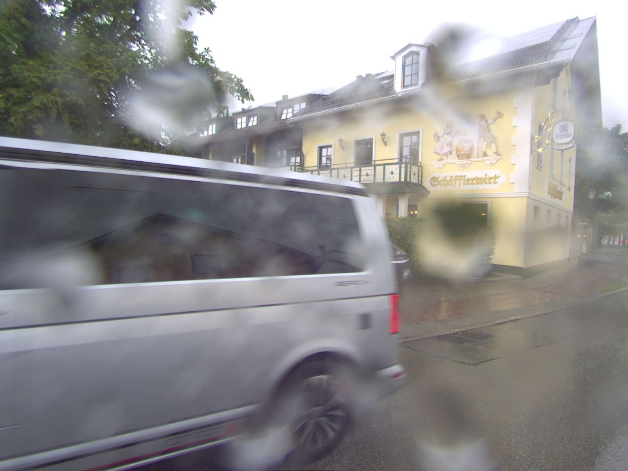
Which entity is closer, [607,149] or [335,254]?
[335,254]

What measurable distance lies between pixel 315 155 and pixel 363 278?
17430 mm

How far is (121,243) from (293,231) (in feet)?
3.27

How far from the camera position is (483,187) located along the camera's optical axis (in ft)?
47.6

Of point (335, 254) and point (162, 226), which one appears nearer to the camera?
point (162, 226)

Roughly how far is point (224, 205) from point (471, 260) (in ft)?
39.8

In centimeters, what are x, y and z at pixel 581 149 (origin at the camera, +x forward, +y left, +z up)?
(2614, -1786, 550)

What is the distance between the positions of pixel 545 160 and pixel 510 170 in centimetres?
374

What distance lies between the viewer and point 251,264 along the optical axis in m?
2.41

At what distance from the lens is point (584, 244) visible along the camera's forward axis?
121 ft

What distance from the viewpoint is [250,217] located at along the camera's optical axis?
7.72ft

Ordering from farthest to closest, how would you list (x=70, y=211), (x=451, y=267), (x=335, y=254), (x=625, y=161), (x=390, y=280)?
(x=625, y=161) > (x=451, y=267) > (x=390, y=280) > (x=335, y=254) > (x=70, y=211)

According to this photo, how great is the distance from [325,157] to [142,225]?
59.5 ft

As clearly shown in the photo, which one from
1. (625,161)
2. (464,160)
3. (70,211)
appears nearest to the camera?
(70,211)

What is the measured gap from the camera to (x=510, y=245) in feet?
45.8

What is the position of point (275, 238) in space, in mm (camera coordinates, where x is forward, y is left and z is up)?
(2332, 234, -15)

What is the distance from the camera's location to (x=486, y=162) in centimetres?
1441

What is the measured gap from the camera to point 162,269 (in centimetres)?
213

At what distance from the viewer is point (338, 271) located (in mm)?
2764

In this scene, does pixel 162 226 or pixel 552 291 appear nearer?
pixel 162 226

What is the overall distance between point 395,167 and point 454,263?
4413 mm

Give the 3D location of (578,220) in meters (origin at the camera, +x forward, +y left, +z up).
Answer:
(36.31, -24.56, 1.35)

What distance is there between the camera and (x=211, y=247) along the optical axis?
2253 millimetres
